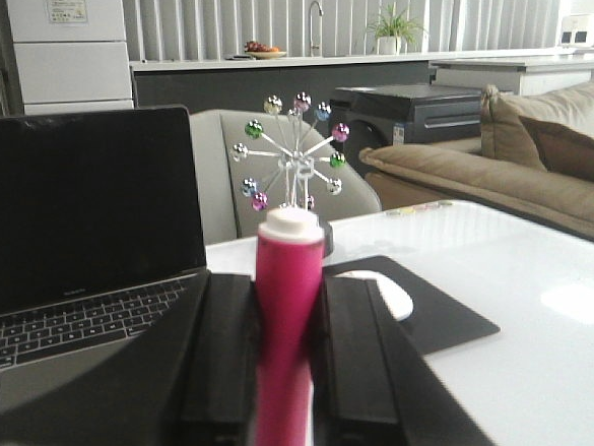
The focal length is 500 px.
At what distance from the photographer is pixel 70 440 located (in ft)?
0.201

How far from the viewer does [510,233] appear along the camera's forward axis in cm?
75.3

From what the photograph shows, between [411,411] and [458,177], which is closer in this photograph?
[411,411]

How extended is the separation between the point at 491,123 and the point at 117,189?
4.419 ft

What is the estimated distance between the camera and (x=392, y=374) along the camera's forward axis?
0.083 metres

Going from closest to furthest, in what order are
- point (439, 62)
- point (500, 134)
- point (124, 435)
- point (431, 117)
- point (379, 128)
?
point (124, 435), point (500, 134), point (431, 117), point (379, 128), point (439, 62)

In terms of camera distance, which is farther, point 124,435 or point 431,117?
point 431,117

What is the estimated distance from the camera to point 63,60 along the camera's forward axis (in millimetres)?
2627

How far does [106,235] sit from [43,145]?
0.384 ft

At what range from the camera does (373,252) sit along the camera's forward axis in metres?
0.691

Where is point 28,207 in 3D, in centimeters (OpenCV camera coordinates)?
(-28.4, -1.6, 52.7)

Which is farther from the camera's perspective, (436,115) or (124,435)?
(436,115)

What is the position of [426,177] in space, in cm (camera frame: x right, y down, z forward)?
(38.4, -13.6, 147.9)

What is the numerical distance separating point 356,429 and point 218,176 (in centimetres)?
84.2

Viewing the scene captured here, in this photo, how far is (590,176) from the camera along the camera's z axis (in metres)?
1.262

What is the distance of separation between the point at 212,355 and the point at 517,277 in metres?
0.598

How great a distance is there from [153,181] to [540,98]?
60.32 inches

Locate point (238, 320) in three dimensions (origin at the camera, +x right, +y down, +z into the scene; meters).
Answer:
(-0.012, 0.019, 0.099)

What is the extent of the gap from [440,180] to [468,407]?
3.624 feet

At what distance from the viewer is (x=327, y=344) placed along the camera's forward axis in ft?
0.297

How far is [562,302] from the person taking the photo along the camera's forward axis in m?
0.561

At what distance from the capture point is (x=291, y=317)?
0.107 metres

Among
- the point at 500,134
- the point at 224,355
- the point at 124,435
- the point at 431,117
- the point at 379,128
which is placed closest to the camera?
the point at 124,435
